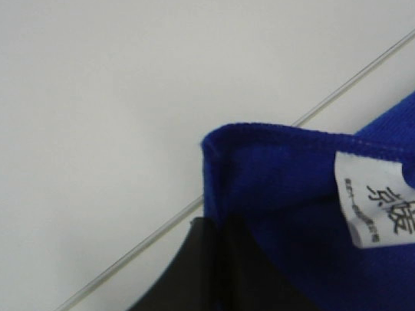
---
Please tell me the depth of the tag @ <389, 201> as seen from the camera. 155 millimetres.
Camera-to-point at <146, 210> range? 204 millimetres.
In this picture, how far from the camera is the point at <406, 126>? 162 millimetres.
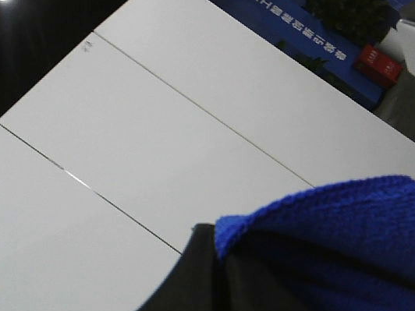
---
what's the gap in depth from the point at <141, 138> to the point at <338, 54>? 3009 millimetres.
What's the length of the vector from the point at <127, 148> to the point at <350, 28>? 3621 millimetres.
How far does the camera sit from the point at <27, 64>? 3329 millimetres.
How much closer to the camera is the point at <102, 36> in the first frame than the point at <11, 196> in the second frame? 701 millimetres.
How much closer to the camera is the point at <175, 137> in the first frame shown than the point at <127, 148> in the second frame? 887 millimetres.
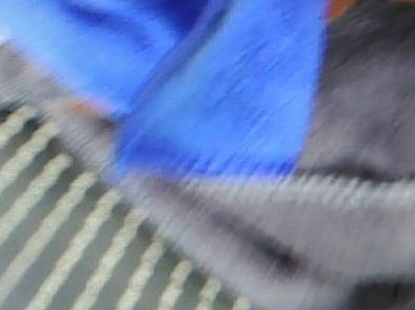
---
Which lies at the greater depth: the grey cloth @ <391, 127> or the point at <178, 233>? The point at <178, 233>.
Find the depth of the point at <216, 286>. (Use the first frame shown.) 112 millimetres.
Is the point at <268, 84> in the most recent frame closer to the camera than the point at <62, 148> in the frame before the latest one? Yes.
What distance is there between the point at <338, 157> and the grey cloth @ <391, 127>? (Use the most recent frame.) 15 millimetres.
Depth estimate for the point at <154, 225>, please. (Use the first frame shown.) 198 millimetres.
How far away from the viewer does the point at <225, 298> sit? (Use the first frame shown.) 105 millimetres.
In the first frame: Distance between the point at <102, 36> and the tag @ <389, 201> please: 232 millimetres.
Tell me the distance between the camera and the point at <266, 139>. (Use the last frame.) 191 millimetres.
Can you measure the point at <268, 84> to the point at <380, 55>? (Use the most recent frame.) 35 millimetres.
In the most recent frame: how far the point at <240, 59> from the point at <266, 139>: 22 millimetres.
